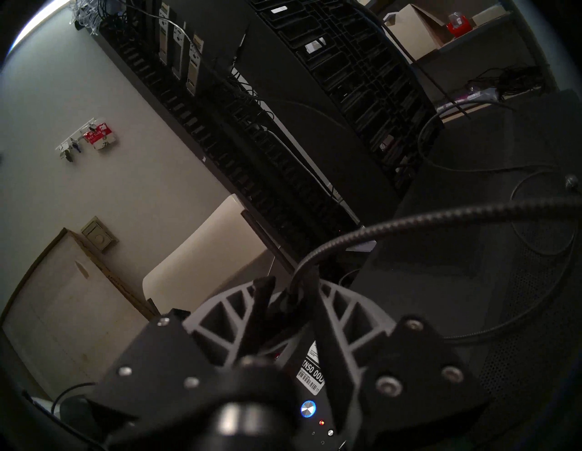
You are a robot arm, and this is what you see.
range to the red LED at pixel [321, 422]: 17.8 cm
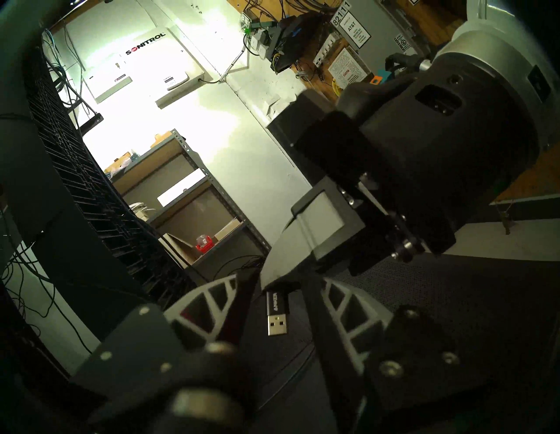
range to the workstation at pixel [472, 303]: 15.8 cm
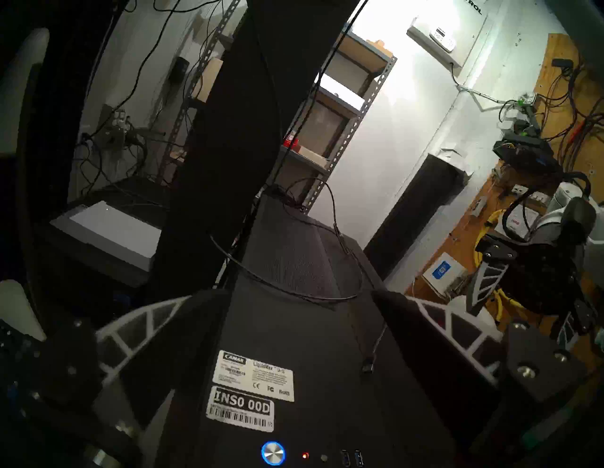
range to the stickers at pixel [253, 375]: 18.1 cm
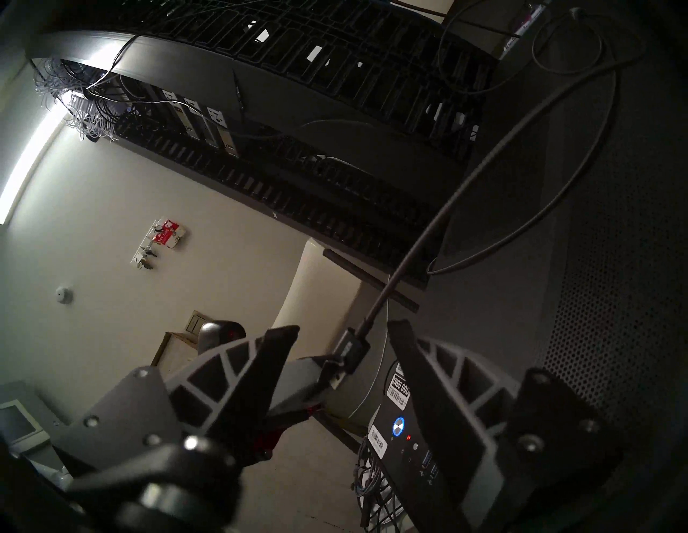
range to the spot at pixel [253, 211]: 112.6 cm
